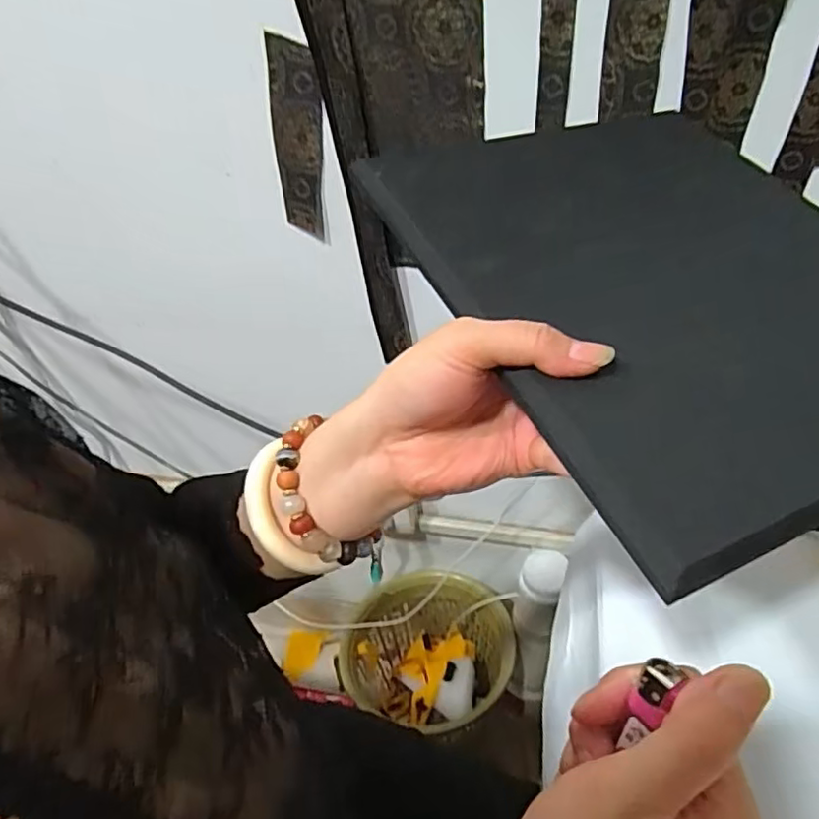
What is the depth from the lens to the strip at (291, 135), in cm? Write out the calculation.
Edge pixels: (291, 39), (304, 233)
Actual span across the view ≈ 18.1 cm
Span in the image = √((304 − 291)² + (233 − 39)²) = 194 px
Focal length ≈ 620 px
Distance = focal length × actual span ÷ span in the image = 620 × 18.1 ÷ 194 = 57.8 cm
